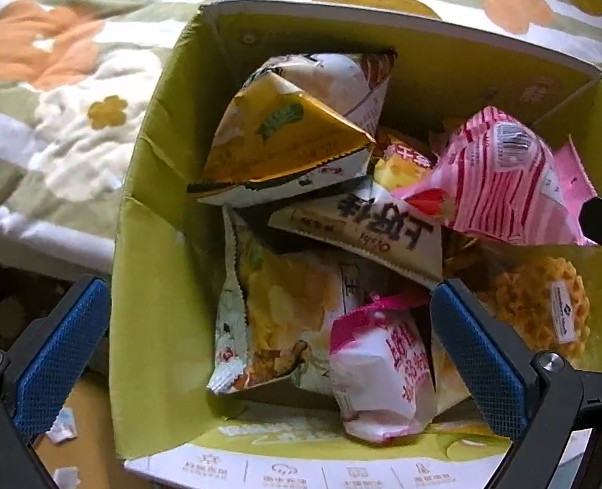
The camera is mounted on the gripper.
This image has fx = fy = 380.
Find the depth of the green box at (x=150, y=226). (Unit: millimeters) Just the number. 157
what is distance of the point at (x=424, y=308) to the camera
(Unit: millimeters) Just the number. 211
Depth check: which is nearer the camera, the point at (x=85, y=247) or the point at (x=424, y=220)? point at (x=424, y=220)
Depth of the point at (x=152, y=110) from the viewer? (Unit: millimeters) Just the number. 150
